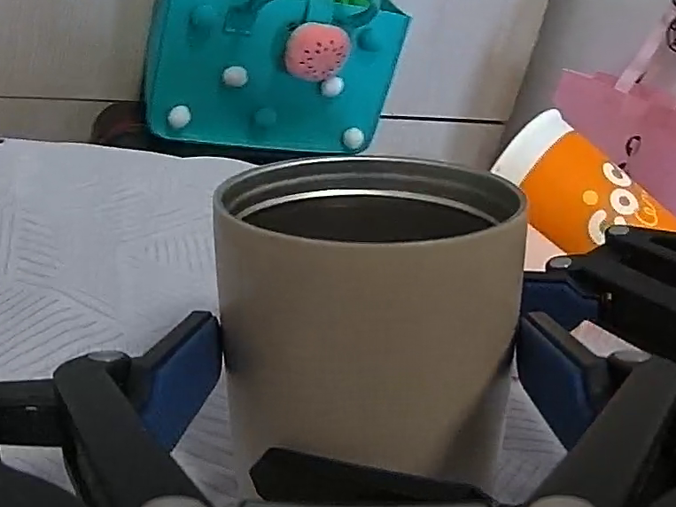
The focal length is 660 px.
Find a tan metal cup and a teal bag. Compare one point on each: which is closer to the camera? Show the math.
Tan metal cup: pixel (369, 313), depth ~ 11.7 cm
Teal bag: pixel (266, 56), depth ~ 72.8 cm
Comparison: 11.7 < 72.8
Closer: tan metal cup
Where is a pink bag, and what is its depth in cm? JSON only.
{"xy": [648, 135], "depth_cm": 88.5}
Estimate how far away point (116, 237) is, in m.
0.287
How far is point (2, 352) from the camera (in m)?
0.203
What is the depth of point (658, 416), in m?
0.079
